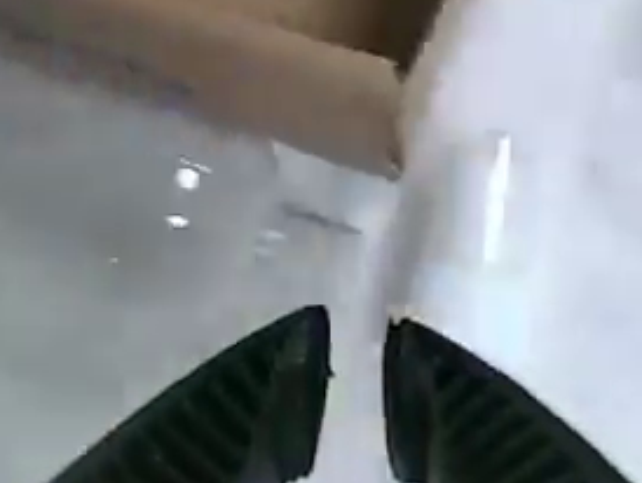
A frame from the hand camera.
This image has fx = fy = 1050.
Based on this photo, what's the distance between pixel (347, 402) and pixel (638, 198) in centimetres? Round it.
7
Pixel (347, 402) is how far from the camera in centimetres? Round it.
21
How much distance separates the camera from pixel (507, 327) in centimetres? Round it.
21
